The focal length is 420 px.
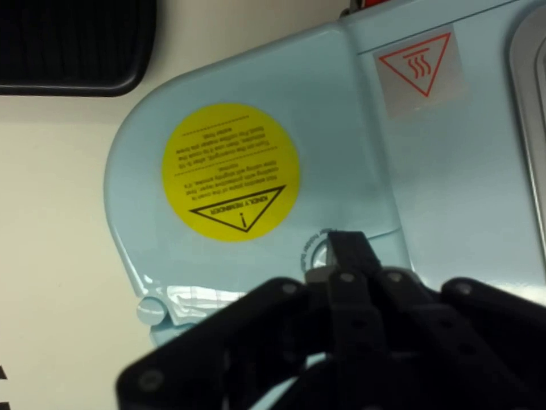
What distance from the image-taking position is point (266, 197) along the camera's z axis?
7.58 inches

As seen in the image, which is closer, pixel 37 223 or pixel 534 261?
pixel 534 261

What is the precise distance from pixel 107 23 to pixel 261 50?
249 millimetres

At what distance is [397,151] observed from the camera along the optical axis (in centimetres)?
19.0

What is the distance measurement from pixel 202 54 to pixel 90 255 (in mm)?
233

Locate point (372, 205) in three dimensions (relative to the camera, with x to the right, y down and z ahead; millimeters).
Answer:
(46, 0, 193)

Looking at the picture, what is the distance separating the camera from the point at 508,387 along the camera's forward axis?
7.6cm

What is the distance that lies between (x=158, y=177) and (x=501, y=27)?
162 millimetres

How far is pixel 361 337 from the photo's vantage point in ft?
0.306

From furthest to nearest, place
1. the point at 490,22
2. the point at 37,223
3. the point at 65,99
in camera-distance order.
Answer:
1. the point at 37,223
2. the point at 65,99
3. the point at 490,22

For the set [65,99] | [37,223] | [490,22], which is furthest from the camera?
[37,223]

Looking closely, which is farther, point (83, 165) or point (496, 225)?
point (83, 165)

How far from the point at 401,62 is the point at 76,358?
18.06 inches

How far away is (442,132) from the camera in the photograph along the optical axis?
0.188 meters

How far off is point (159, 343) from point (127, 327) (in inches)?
10.24

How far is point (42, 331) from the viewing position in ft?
1.503

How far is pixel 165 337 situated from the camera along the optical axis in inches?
8.51

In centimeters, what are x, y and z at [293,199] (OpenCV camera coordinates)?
(0.9, -0.3, 19.2)

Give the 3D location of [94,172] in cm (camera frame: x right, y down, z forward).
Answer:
(-17.6, -3.2, 41.0)

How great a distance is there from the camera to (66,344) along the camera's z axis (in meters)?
0.460

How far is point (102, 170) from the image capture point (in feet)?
1.343

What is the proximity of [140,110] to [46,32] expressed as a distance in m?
0.254

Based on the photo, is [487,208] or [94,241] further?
[94,241]
